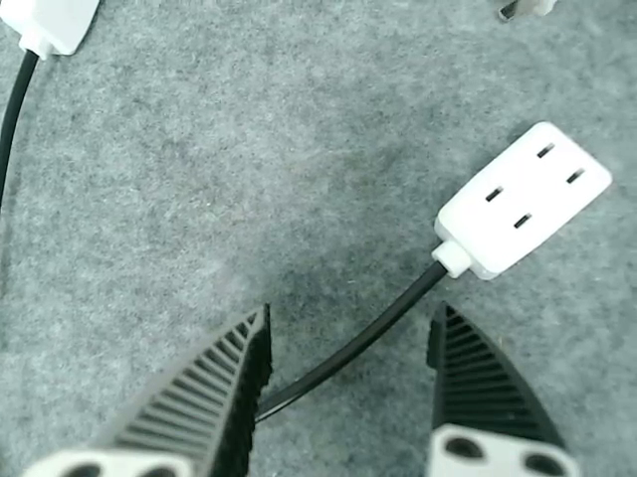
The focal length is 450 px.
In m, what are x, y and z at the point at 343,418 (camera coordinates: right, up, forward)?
(0.010, -0.062, 0.155)

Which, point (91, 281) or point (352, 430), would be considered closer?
point (352, 430)

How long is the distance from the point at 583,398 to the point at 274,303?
0.356 feet

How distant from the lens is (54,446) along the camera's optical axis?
168 mm

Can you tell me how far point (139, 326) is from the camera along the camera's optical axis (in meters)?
0.17

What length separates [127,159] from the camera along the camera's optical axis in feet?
0.64

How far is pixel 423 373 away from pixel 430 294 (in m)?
0.03

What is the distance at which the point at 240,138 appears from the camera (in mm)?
190

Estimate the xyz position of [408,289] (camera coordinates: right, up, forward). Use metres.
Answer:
(0.032, -0.018, 0.156)

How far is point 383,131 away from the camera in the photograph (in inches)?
7.12

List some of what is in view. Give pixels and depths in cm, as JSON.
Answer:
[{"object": "white outlet socket", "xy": [523, 199], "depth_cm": 14.4}]

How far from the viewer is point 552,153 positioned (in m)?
0.15

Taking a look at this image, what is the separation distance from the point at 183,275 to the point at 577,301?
14.3cm

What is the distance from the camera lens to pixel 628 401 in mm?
143

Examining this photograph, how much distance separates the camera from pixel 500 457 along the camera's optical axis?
0.07 m

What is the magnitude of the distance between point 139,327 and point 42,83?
131mm

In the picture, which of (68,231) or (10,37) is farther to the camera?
(10,37)

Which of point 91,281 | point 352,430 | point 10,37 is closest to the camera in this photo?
point 352,430
